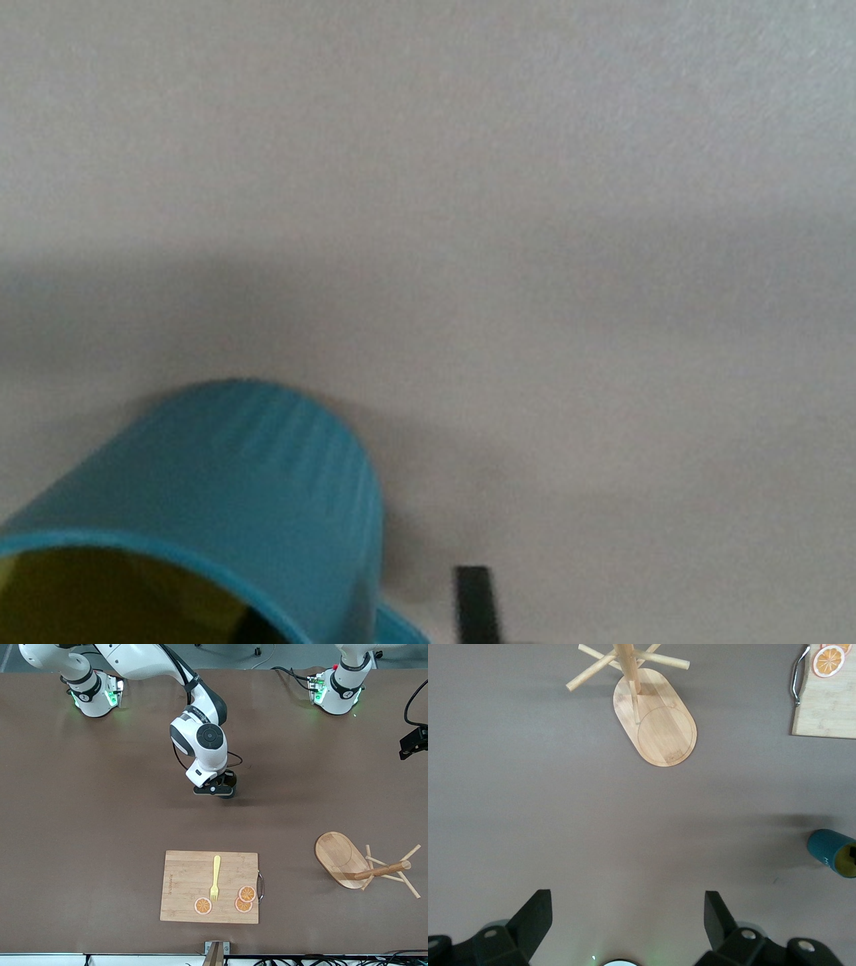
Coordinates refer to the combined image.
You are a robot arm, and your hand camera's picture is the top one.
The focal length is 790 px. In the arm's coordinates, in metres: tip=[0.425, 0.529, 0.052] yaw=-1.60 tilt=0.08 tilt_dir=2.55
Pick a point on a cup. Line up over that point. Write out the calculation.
Cup: pixel (230, 492)
Where the gripper would land: (375, 608)
Error right in the picture ~ -0.026 m
Error up in the picture ~ 0.030 m
Picture right, in the arm's axes = (cos(yaw), sin(yaw)) = (cos(-1.60), sin(-1.60)) = (-0.029, -1.000)
Picture up, in the arm's axes = (-sin(yaw), cos(yaw)) = (1.000, -0.029)
Move = error right * picture right + error up * picture up = -0.026 * (-0.029, -1.000) + 0.030 * (1.000, -0.029) = (0.031, 0.025) m
Target = tip + move = (0.425, 0.529) + (0.031, 0.025) = (0.456, 0.554) m
Length of the move = sqrt(0.031**2 + 0.025**2) = 0.040 m
Lined up before moving (within 0.02 m)? 0.040 >= 0.02, so no
